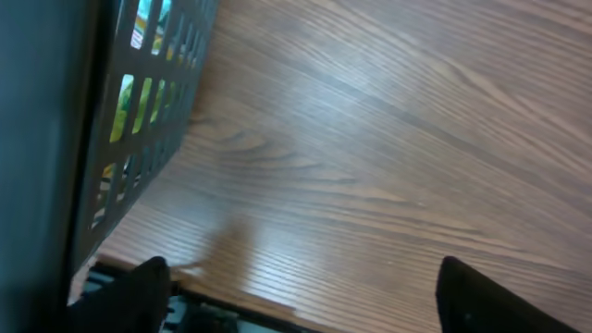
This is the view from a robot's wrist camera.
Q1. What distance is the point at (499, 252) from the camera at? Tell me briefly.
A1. It's about 38.9 cm away.

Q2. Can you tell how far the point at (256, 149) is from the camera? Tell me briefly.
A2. The camera is 33.3 cm from the point at (256, 149).

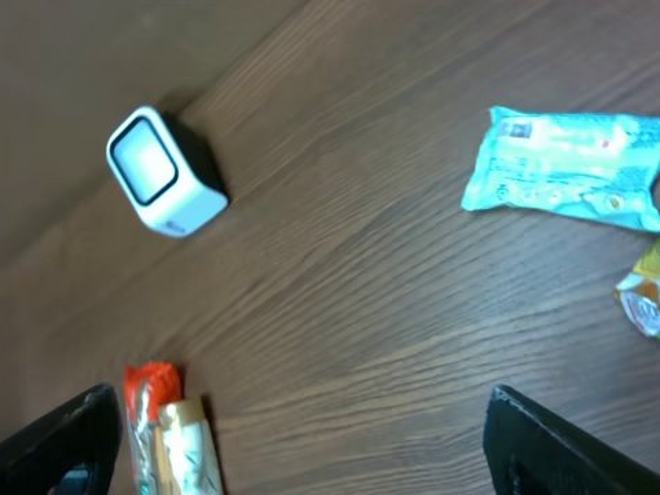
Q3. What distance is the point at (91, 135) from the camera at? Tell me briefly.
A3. It's about 54.5 cm away.

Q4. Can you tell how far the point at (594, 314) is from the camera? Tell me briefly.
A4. The camera is 32.0 cm from the point at (594, 314).

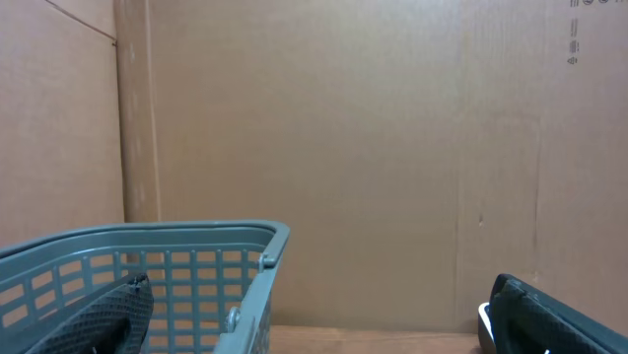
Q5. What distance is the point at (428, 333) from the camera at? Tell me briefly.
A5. It's about 61.7 cm away.

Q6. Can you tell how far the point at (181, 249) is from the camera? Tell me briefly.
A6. The camera is 39.4 cm from the point at (181, 249).

